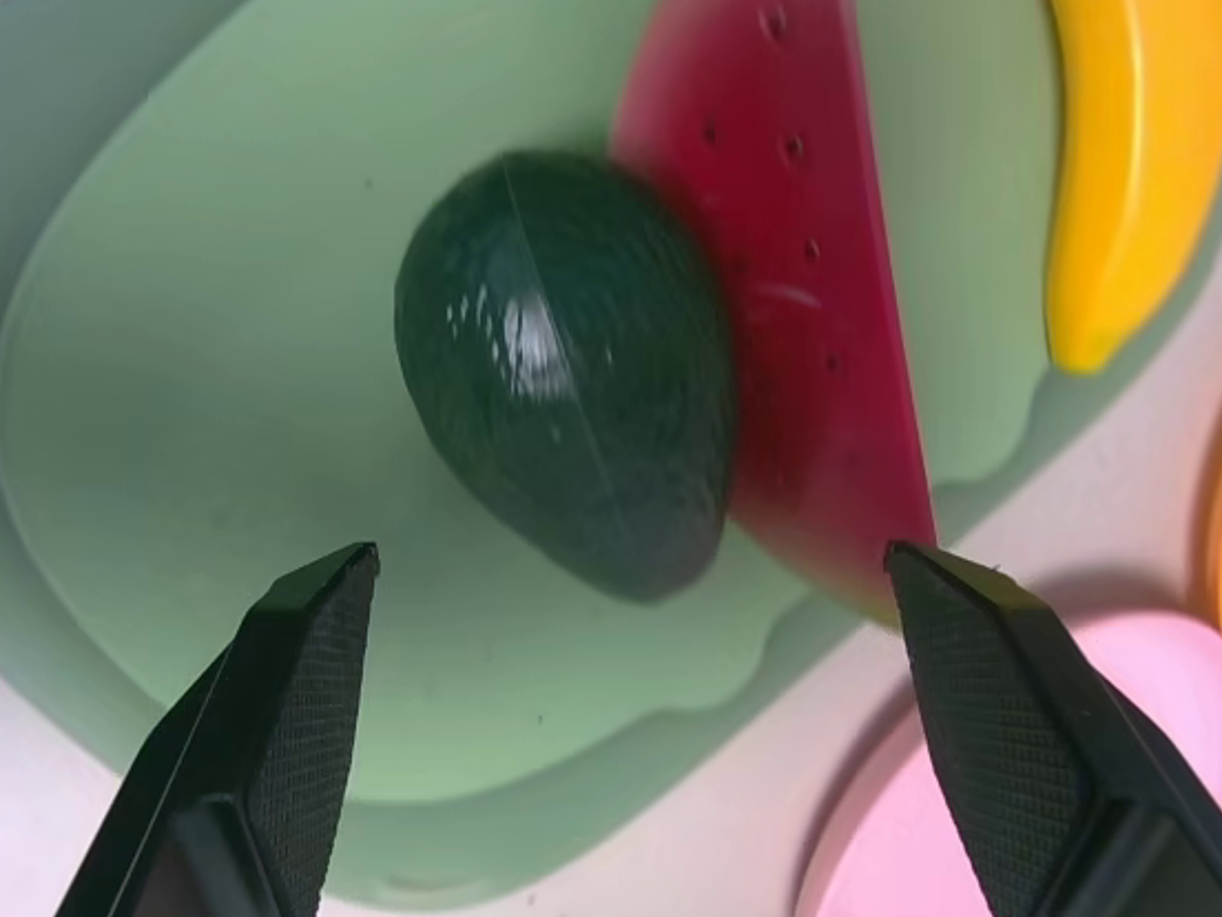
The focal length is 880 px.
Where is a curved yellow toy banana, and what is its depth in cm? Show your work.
Position in the image: (1152, 56)
Edges: (1062, 179), (1219, 181)
Size in the image = √((1219 - 1062)² + (181 - 179)²) = 157 px
Real size ≈ 3.7 cm
Depth = focal length × real size / size in the image = 880 × 3.7 / 157 = 20.7 cm
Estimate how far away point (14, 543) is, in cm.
16.6
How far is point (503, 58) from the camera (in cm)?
17.2
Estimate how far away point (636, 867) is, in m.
0.237
